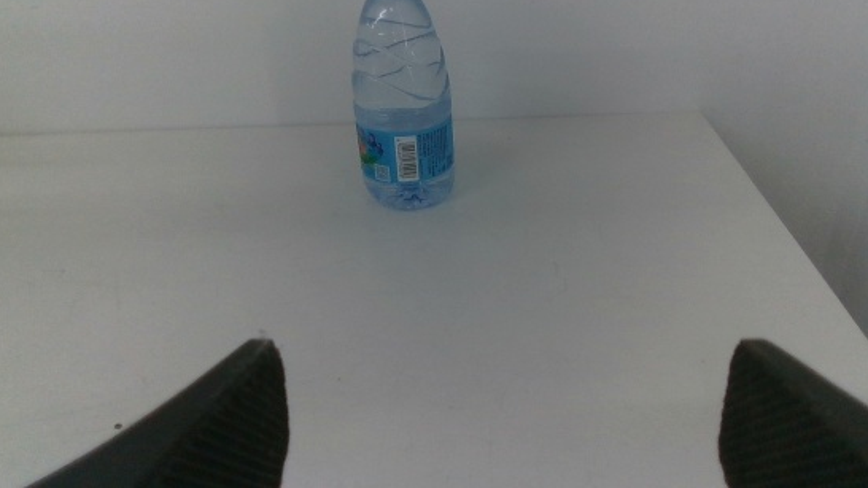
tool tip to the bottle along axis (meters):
0.359
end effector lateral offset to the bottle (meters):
0.051 left
